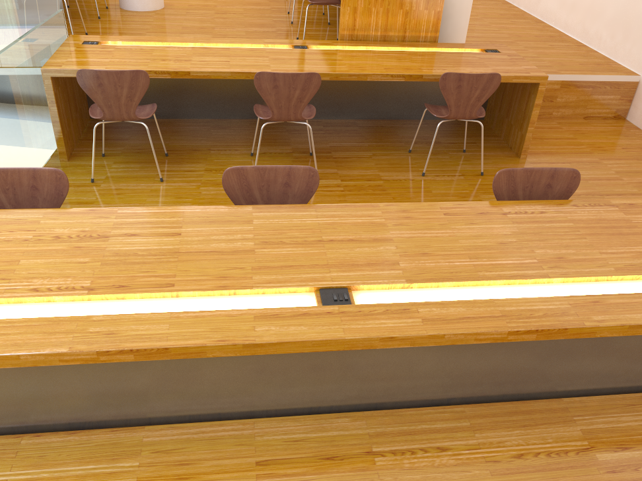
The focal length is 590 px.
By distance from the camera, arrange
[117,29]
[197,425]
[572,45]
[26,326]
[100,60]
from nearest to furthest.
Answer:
1. [26,326]
2. [197,425]
3. [100,60]
4. [117,29]
5. [572,45]

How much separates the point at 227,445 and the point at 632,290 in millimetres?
1407

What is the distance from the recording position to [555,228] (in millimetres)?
2228

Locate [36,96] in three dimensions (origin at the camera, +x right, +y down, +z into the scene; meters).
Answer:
(-1.73, -0.88, 3.56)

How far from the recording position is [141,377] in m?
1.66

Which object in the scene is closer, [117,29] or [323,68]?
[323,68]

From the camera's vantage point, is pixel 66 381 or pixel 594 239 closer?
pixel 66 381

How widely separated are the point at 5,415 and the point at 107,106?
2.11 meters

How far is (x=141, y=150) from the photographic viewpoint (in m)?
3.96

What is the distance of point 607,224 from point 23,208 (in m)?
2.27

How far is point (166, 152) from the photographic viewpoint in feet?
12.8

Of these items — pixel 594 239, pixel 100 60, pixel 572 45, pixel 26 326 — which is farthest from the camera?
pixel 572 45

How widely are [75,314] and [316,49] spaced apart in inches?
114

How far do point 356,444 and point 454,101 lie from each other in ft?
8.20

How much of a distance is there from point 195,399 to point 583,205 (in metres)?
1.70

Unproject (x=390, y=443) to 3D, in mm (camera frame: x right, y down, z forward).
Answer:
(205, 605, 1747)

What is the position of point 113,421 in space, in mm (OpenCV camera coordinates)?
(-618, 538, 1747)

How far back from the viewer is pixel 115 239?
201 cm

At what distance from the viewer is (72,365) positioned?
1.60 metres

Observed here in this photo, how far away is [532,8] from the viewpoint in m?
6.52

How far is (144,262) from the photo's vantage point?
75.2 inches

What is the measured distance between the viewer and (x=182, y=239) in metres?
2.03
